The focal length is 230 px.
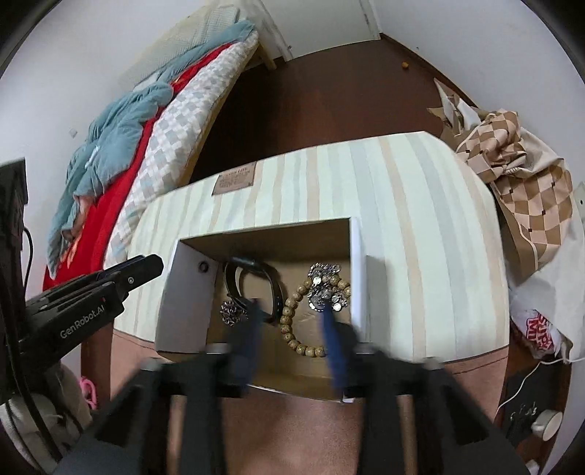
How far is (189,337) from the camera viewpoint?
213 millimetres

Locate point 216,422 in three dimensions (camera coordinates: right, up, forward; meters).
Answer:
(-0.020, -0.048, 0.045)

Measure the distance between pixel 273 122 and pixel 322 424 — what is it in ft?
4.36

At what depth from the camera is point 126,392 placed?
0.161 feet

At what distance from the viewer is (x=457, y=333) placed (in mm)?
145

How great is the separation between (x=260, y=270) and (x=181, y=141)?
1.733ft

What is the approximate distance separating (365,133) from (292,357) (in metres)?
0.97

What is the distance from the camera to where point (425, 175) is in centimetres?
20.5

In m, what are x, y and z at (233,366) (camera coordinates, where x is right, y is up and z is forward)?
(-0.021, -0.044, 0.074)

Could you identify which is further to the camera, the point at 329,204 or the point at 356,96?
the point at 356,96

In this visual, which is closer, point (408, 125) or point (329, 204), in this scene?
point (329, 204)

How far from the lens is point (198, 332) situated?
0.23 meters

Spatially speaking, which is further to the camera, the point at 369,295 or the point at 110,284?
the point at 369,295

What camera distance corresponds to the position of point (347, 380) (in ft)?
0.22

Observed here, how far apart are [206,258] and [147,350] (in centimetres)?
19.1

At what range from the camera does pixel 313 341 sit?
194mm

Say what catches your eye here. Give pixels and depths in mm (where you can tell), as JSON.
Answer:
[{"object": "black watch", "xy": [252, 277], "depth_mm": 245}, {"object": "wooden bead bracelet", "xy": [292, 322]}, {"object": "checkered bag", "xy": [519, 182]}, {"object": "open white box", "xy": [190, 277], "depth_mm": 227}, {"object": "striped cloth", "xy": [420, 219], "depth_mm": 196}]

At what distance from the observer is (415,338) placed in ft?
0.53
